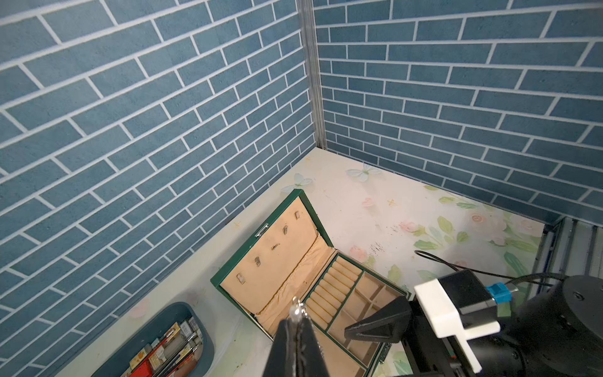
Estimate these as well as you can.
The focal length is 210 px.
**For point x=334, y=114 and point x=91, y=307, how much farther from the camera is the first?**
11.2 inches farther.

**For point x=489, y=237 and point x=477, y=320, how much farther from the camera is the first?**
14.0 inches farther.

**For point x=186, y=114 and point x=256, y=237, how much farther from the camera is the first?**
5.2 inches farther.

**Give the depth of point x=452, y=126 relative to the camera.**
Depth: 21.6 inches.

